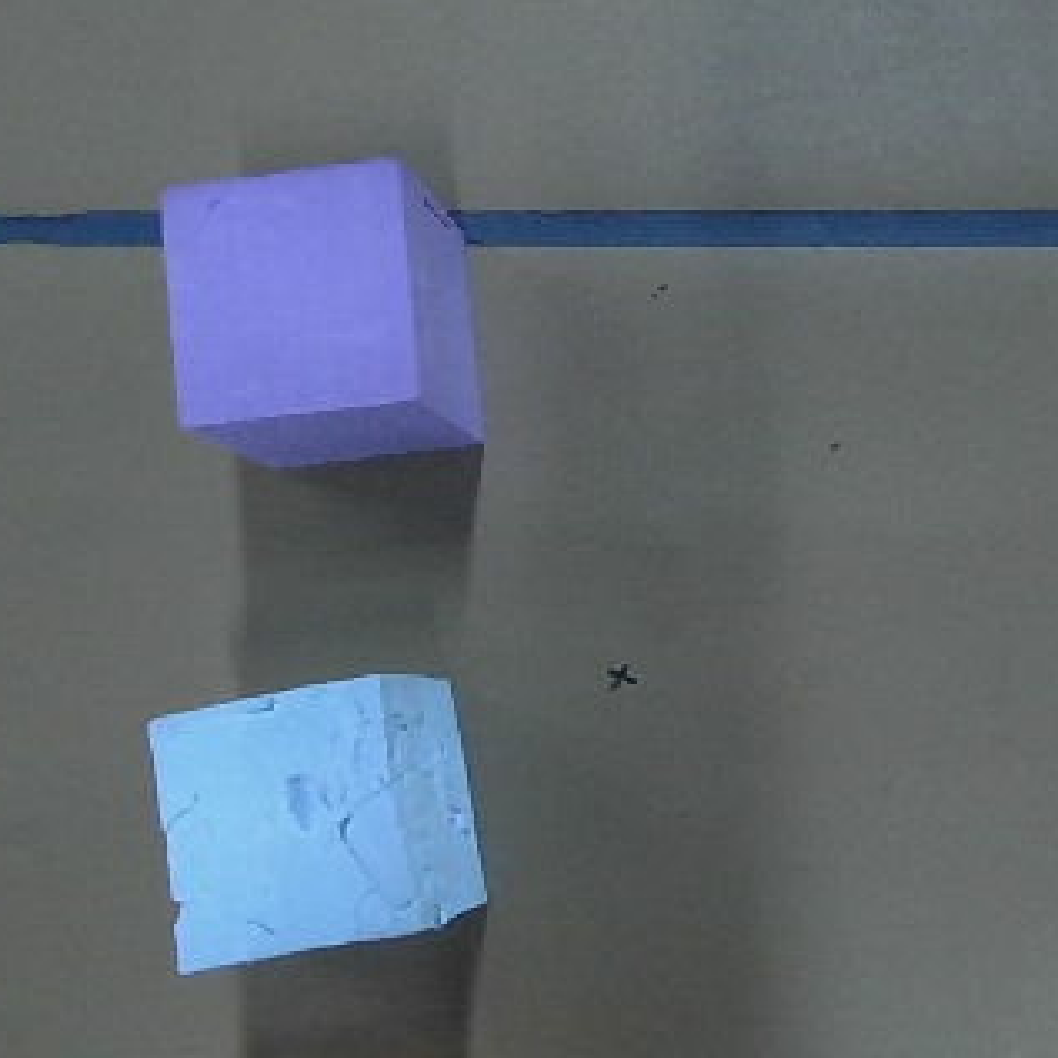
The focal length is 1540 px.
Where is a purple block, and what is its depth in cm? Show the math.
Position in the image: (322, 305)
Edge pixels: (172, 332), (467, 297)
Size in pixels = √((467 − 172)² + (332 − 297)²) = 297 px
Actual size ≈ 7.6 cm
Depth = focal length × actual size / size in pixels = 1540 × 7.6 / 297 = 39.4 cm
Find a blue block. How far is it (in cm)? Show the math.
Position in the image: (312, 802)
Edge pixels: (170, 843), (469, 791)
Size in pixels = √((469 − 170)² + (843 − 791)²) = 303 px
Actual size ≈ 7.6 cm
Depth = focal length × actual size / size in pixels = 1540 × 7.6 / 303 = 38.6 cm
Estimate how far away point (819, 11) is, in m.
0.43
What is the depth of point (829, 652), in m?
0.41
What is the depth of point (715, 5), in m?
0.43
